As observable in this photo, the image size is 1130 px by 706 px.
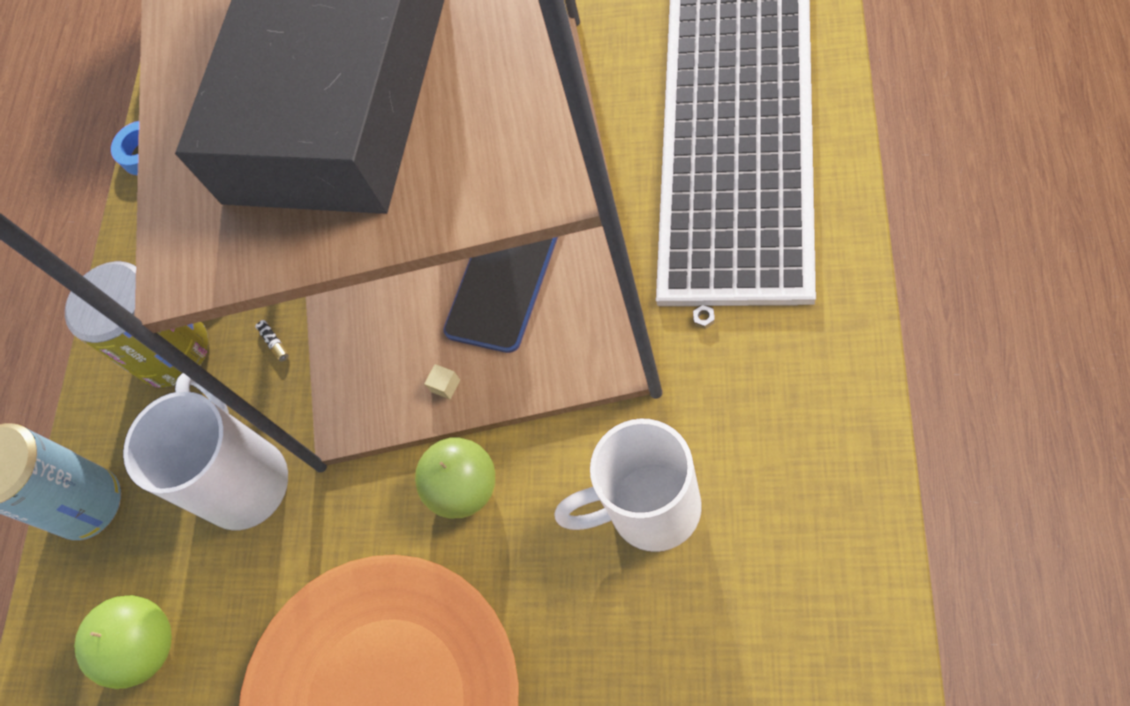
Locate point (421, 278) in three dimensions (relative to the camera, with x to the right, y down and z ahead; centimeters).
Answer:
(-12.8, -6.7, 90.5)

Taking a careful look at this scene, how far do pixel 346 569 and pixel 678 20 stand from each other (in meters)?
0.587

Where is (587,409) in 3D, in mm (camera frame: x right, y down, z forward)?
(19, 47, 839)

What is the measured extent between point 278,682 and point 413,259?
38.6 centimetres

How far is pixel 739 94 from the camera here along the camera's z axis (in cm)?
91.6

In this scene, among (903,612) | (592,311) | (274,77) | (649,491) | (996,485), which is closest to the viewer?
(274,77)

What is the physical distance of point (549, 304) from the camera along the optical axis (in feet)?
2.857

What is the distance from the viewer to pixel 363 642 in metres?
0.791

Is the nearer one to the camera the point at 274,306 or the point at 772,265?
the point at 772,265

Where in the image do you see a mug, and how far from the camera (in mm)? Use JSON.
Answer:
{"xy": [187, 447], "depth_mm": 842}

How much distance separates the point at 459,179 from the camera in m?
0.607

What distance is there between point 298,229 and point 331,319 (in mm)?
298

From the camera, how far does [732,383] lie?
0.825 metres

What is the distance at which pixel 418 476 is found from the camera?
0.790 meters

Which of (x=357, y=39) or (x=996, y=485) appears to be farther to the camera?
(x=996, y=485)

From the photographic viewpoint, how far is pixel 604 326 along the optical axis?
0.853 m

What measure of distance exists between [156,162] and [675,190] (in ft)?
1.411

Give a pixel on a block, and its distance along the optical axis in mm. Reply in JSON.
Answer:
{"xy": [442, 381], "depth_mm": 839}

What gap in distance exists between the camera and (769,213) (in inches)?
33.95
